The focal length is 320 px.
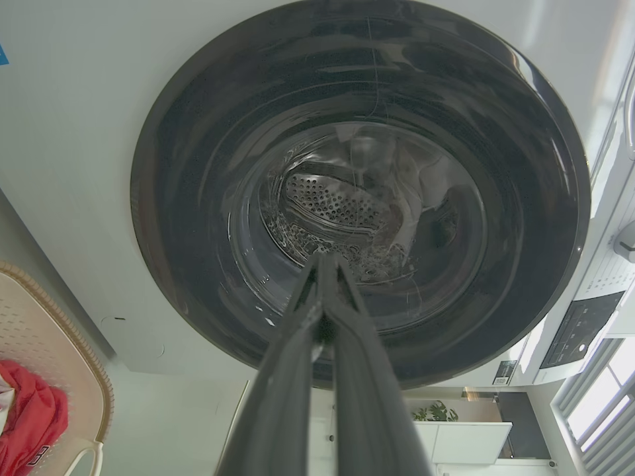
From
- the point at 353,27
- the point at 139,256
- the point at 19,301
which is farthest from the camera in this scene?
the point at 139,256

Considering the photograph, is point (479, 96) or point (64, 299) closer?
point (479, 96)

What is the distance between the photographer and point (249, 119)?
1.022 ft

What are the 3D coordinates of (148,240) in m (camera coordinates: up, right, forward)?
(-0.004, -0.195, 0.374)

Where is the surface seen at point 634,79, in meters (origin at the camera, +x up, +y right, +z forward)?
(0.148, 0.293, 0.285)

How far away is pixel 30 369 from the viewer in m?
0.399

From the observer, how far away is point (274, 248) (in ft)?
1.474

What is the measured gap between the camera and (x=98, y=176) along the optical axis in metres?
0.387

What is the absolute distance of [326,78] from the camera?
0.284 m

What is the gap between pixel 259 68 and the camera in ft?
0.924

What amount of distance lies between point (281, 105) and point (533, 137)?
0.225 meters

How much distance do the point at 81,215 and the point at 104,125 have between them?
0.466 feet

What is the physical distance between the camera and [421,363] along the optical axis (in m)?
0.458

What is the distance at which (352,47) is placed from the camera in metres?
0.268

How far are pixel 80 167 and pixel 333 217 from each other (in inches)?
12.29

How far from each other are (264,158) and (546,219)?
0.953ft

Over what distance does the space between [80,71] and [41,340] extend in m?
0.314

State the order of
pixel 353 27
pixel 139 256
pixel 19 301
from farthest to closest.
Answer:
pixel 139 256 > pixel 19 301 > pixel 353 27

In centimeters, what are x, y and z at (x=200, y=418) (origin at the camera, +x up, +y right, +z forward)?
(-61.1, -39.4, 105.6)

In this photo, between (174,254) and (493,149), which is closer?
(493,149)

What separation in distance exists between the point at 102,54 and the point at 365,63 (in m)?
0.253

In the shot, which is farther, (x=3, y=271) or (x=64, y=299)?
(x=64, y=299)

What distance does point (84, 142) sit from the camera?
36.5 centimetres
